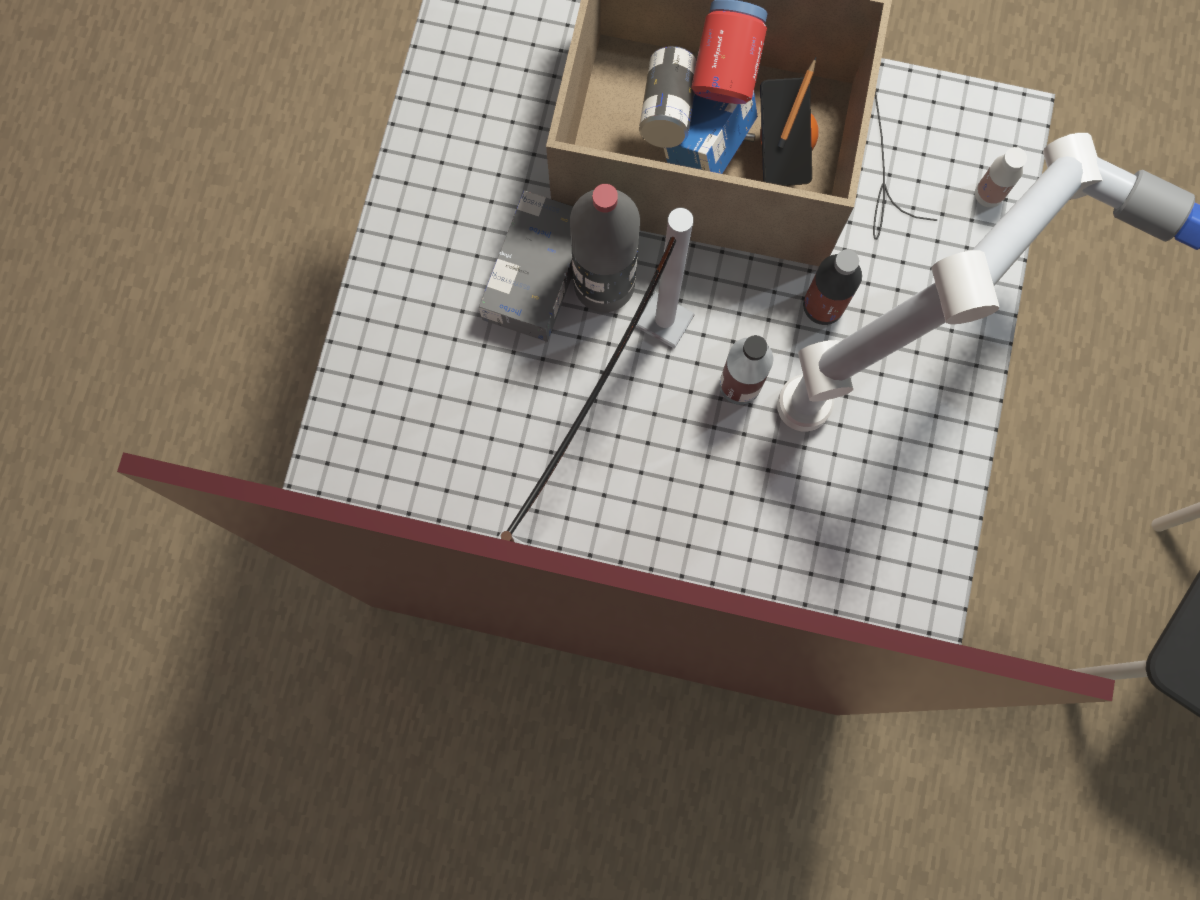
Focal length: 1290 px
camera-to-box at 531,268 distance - 179 cm
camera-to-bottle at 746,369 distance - 167 cm
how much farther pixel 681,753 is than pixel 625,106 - 69 cm
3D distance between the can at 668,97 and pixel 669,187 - 12 cm
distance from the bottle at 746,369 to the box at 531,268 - 34 cm
